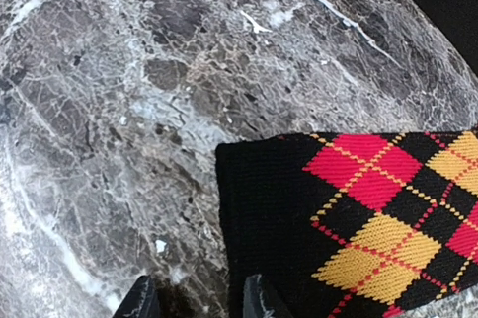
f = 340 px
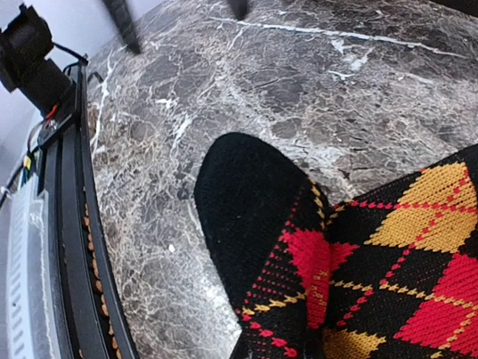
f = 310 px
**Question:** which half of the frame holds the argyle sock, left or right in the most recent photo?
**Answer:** right

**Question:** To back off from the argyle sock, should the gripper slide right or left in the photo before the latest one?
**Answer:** left

